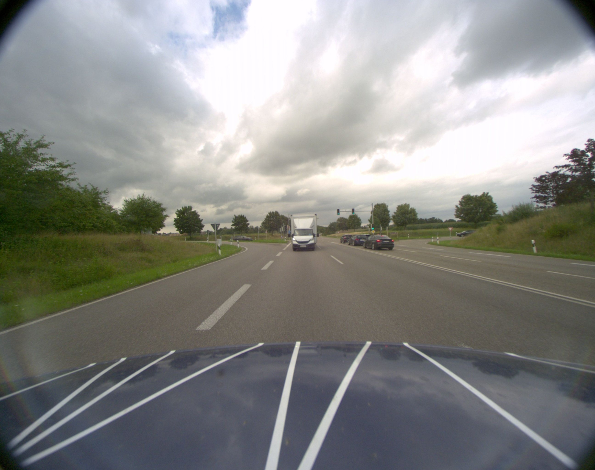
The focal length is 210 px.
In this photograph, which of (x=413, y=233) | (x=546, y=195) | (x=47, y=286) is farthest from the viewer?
(x=413, y=233)

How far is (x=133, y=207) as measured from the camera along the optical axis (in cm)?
2775

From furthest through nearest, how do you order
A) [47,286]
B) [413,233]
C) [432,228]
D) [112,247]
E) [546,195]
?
[432,228]
[413,233]
[546,195]
[112,247]
[47,286]

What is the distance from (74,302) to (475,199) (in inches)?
3060

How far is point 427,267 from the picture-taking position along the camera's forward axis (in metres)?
10.0

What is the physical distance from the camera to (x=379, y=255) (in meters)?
15.4

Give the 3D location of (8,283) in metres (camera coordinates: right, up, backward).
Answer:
(-10.31, -1.62, -7.42)

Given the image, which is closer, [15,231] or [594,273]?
[594,273]

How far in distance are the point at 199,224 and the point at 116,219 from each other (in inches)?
1452

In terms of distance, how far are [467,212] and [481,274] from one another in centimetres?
6607

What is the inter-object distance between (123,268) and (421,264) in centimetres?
1576

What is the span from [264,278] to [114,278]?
7.29 meters

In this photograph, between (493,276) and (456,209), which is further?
(456,209)

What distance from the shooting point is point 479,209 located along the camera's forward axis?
57.8 m

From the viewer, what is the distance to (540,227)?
19.7 metres

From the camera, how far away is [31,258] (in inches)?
368

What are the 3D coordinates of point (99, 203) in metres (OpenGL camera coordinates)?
(-21.66, 3.65, -22.77)

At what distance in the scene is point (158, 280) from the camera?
8.29 meters

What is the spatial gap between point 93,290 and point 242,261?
725 centimetres

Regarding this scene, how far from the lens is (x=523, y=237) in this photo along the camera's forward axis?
20.0 metres

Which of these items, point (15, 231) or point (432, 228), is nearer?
point (15, 231)

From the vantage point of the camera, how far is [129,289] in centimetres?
693

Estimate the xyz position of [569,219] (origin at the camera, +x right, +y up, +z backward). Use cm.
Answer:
(2419, 155, -1865)
